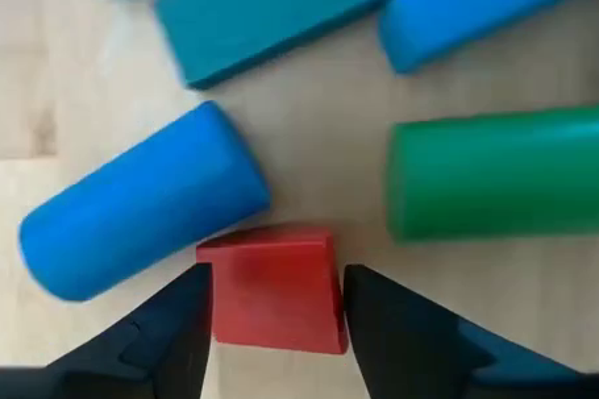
Is the list [the blue bar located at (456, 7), the red cube located at (278, 311)] already sorted by image x from smallest to largest, with x growing rightward?
[a] yes
[b] no
-> b
Would the left-right distance between the blue bar and the green block located at (236, 17) start shrinking if the blue bar rolled toward the left of the picture?
[a] yes
[b] no
-> a
After a 180-degree roll of the camera about its lens axis, is the green cylinder located at (549, 171) pictured to the left or right of the red cube located at (278, 311)?
[a] left
[b] right
-> a
In a horizontally flipped copy of this photo, which side would the blue cylinder located at (181, 186) be on compared with the green cylinder located at (549, 171), right or left?
[a] right
[b] left
-> a
